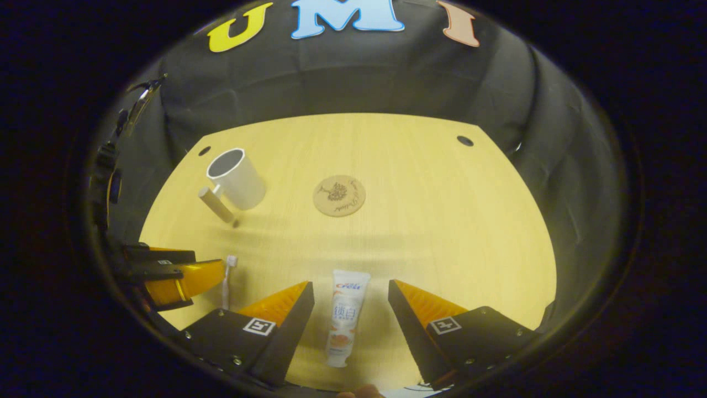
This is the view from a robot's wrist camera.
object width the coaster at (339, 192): 9 centimeters
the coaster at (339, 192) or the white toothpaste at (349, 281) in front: the white toothpaste
